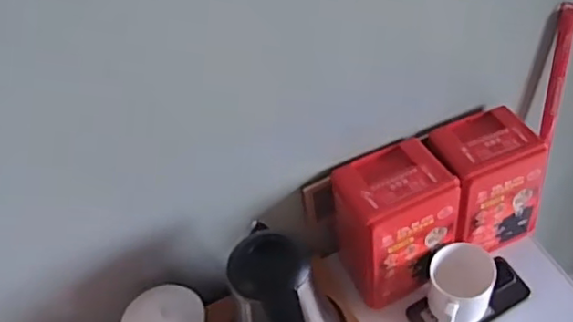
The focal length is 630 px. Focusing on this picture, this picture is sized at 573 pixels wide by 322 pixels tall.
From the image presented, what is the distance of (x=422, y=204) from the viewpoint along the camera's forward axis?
76.6 cm

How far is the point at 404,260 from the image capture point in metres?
0.807

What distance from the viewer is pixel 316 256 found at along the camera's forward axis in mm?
893

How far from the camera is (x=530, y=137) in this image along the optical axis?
80.0 cm

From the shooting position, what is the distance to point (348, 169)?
2.618ft

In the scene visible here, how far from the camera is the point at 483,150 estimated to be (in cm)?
79.8

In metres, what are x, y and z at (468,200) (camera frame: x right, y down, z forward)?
(0.233, 0.051, 0.785)

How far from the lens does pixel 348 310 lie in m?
0.869

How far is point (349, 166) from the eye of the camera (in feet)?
2.631

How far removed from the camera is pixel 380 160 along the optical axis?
0.804 m
